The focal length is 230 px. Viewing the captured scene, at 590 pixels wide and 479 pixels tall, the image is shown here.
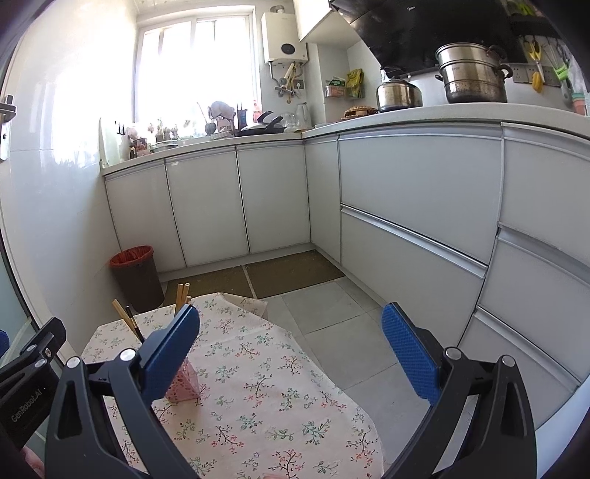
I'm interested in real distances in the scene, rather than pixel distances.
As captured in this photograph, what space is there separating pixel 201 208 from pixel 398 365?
1.205m

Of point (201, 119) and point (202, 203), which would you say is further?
point (201, 119)

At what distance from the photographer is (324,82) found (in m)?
1.367

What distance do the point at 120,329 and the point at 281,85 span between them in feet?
6.195

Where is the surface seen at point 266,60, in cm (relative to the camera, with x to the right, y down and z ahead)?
(-20.0, -147.4, 137.9)

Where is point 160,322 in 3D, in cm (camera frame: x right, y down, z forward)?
(-37.0, 22.3, 54.2)

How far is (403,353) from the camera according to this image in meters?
0.083

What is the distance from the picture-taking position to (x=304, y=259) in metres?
1.444

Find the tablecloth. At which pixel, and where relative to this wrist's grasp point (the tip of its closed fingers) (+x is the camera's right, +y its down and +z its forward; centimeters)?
[266, 402], offset (-4.6, 25.1, 20.9)

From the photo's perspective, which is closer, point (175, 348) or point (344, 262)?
point (175, 348)

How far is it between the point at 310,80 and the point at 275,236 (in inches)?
51.01

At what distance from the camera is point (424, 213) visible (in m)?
0.576

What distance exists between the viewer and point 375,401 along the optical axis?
1.723ft

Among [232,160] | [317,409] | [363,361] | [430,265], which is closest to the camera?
[317,409]

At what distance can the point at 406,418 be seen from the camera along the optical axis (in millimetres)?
439

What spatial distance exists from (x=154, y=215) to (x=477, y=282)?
56.75 inches

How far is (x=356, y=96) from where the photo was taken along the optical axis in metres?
1.351

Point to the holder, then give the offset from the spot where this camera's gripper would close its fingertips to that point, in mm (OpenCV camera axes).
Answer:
(184, 383), offset (-189, 212, 186)

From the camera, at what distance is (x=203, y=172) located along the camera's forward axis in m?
1.135
